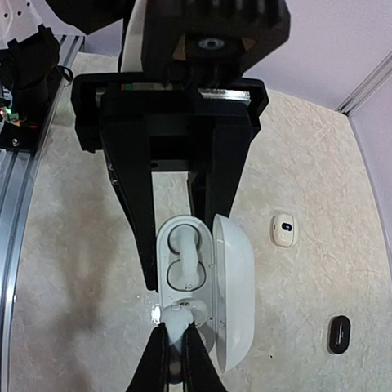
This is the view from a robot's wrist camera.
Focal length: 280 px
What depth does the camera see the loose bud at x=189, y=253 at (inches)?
About 4.4 in from the camera.
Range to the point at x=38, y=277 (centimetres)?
Roughly 30.8 cm from the viewpoint.
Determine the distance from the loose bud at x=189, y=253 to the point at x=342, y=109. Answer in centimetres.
Somewhere around 81.2 cm.
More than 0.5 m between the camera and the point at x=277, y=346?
Nope.
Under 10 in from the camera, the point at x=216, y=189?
Yep.
